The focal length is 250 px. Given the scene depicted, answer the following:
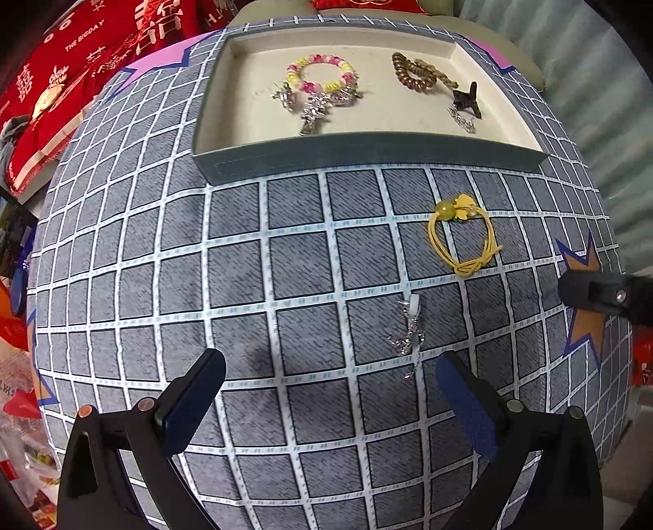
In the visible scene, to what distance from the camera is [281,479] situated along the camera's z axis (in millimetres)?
113

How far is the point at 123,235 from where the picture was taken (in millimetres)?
141

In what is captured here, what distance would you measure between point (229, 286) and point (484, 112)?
11.48 inches

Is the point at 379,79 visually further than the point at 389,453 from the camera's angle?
Yes

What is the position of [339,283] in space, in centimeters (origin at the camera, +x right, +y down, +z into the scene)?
(0.6, 0.3, 14.1)

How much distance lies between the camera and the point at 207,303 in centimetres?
13.4

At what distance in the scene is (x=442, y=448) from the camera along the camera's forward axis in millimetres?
120

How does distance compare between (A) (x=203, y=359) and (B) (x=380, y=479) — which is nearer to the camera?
(A) (x=203, y=359)

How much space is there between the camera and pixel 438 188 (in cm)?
15.8

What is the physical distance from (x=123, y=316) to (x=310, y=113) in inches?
7.91

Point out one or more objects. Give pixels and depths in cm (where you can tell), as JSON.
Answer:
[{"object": "silver chain", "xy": [408, 340]}, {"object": "yellow band", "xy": [463, 236]}, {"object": "tray", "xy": [367, 157], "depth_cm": 15.1}]

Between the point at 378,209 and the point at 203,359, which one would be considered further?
the point at 378,209

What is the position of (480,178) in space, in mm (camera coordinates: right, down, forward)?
(121, -81, 164)

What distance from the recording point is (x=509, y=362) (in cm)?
13.4

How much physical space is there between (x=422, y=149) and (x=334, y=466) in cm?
20.6

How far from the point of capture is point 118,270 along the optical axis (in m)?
0.135

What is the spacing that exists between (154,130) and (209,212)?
0.431 feet

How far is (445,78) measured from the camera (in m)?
0.159
